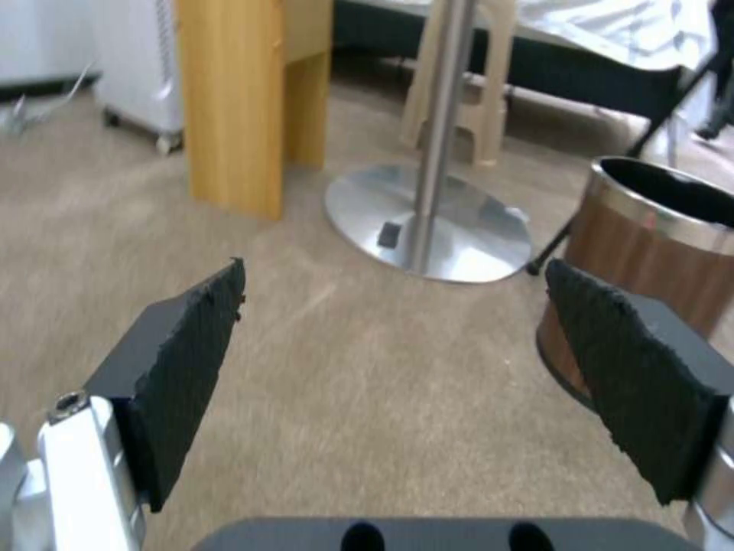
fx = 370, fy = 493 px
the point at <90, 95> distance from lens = 136.5 cm.
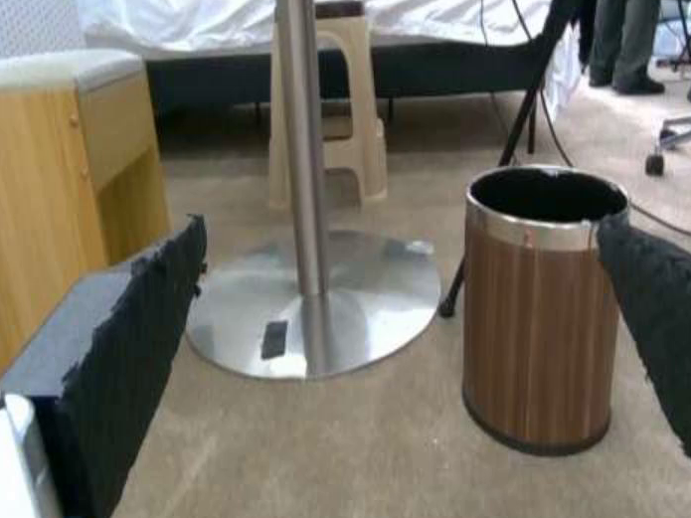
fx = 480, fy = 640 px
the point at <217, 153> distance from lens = 220.6 cm.
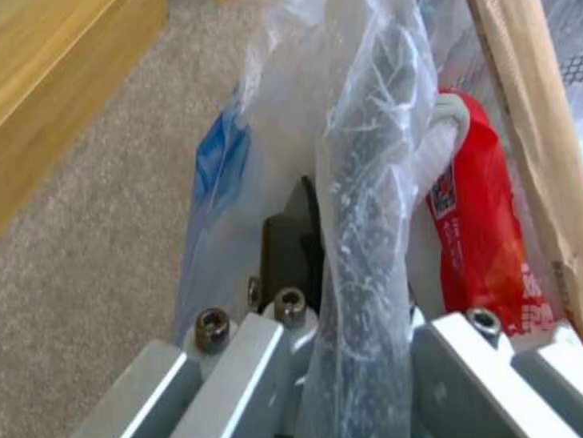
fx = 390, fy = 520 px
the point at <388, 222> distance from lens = 9.1 cm.
